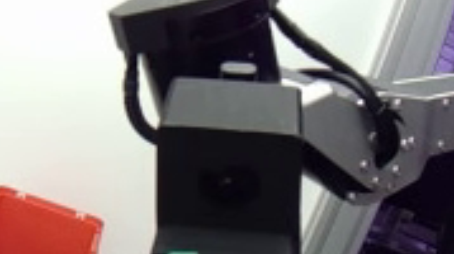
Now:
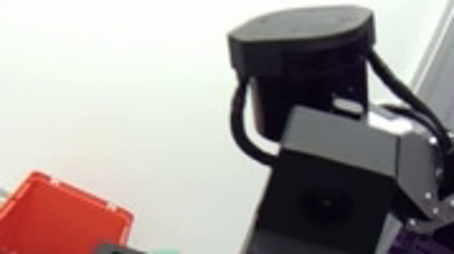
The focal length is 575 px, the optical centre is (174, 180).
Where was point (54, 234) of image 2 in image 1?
[23, 247]
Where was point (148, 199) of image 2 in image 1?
[116, 205]
